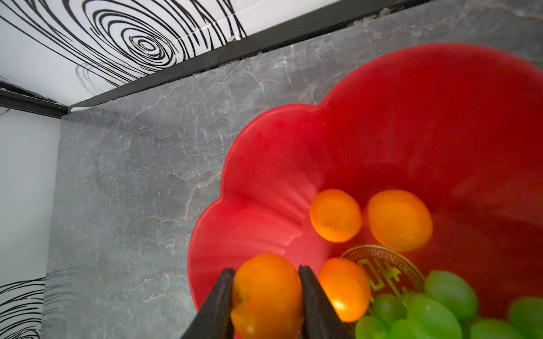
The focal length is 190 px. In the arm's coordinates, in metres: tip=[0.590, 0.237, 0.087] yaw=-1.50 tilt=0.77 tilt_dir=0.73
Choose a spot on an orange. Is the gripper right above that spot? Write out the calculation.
Orange: at (266, 314)
Where the gripper would land: (305, 244)
Gap right in the picture ≈ 0.013 m (as if seen from straight overhead; perspective puts the point's pixel left of the landing spot)
Gap up in the picture ≈ -0.003 m
Picture right, in the arm's axes = (cos(yaw), sin(yaw)) = (cos(-1.50), sin(-1.50)) = (0.071, -0.997)
Picture up, in the arm's axes = (-sin(yaw), cos(yaw)) = (0.997, 0.071)
Move = gap right × picture right + gap up × picture up = 0.013 × (0.071, -0.997) + (-0.003) × (0.997, 0.071) = (-0.002, -0.013) m
Goal = tip + move = (0.590, 0.237) + (-0.002, -0.013) = (0.588, 0.224) m
Length of the move = √((-0.002)² + (-0.013)²) = 0.013 m
Lined up (within 0.02 m)? 0.013 < 0.02, so yes
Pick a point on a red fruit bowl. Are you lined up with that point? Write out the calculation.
Red fruit bowl: at (428, 124)
Where the gripper would land: (305, 244)
Gap right in the picture ≈ 0.075 m
Gap up in the picture ≈ 0.071 m
Picture right, in the arm's axes = (cos(yaw), sin(yaw)) = (cos(-1.50), sin(-1.50)) = (0.071, -0.997)
Picture up, in the arm's axes = (-sin(yaw), cos(yaw)) = (0.997, 0.071)
Move = gap right × picture right + gap up × picture up = 0.075 × (0.071, -0.997) + 0.071 × (0.997, 0.071) = (0.076, -0.070) m
Goal = tip + move = (0.590, 0.237) + (0.076, -0.070) = (0.666, 0.167) m
Length of the move = √(0.076² + (-0.070)²) = 0.103 m
Lined up (within 0.02 m)? 0.103 ≥ 0.02, so no
